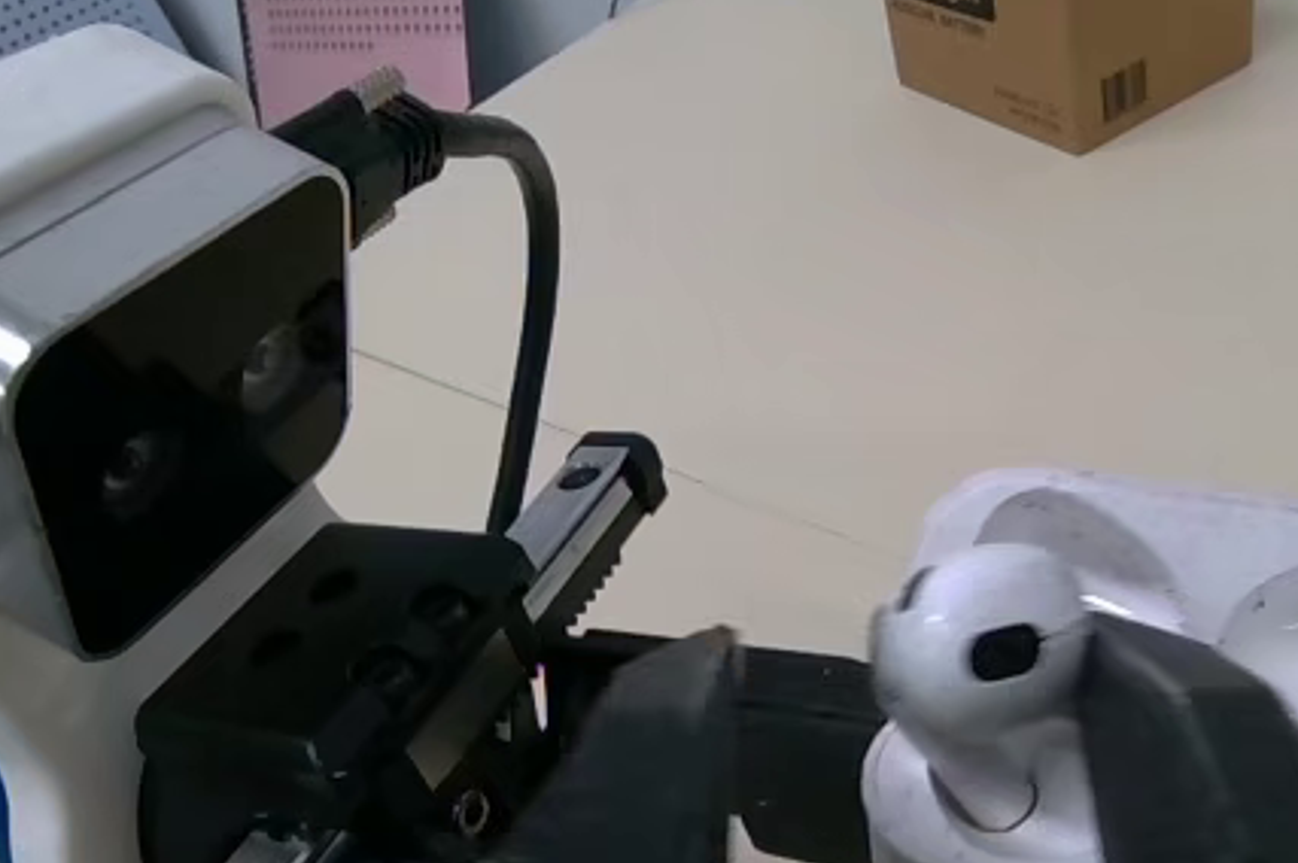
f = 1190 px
1. the earbud how wide
The earbud measures 16 mm across.
